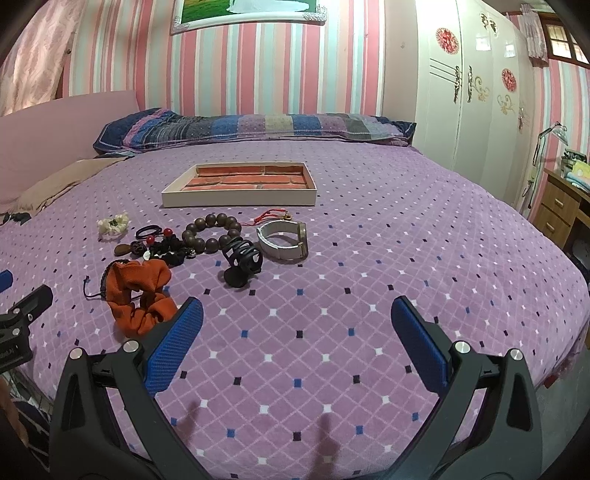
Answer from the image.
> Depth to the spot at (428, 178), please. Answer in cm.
~69.3 centimetres
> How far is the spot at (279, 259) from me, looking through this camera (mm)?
~296 millimetres
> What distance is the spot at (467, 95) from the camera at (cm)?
~105.4 centimetres
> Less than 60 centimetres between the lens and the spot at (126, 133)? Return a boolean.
False
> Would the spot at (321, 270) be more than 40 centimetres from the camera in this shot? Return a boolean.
False
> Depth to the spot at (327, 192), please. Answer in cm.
~52.4 centimetres
